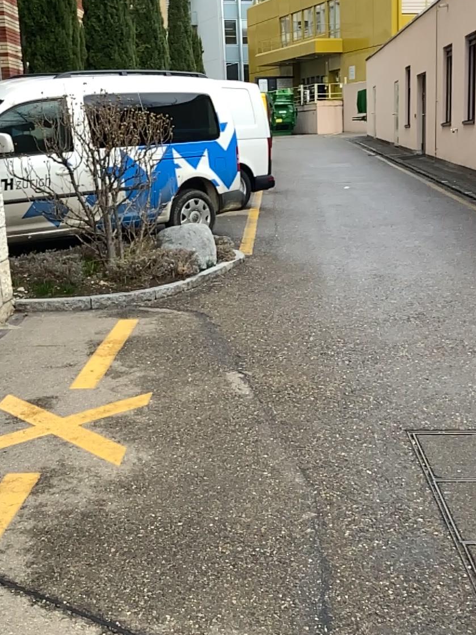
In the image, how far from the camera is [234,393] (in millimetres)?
4937

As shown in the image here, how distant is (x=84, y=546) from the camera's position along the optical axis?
324 centimetres

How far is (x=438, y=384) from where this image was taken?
4965 mm

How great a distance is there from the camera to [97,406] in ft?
15.5

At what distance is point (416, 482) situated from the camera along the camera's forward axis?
148 inches

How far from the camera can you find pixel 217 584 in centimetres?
297

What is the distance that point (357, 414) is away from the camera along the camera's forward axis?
179 inches

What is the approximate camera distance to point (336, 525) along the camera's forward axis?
3384mm
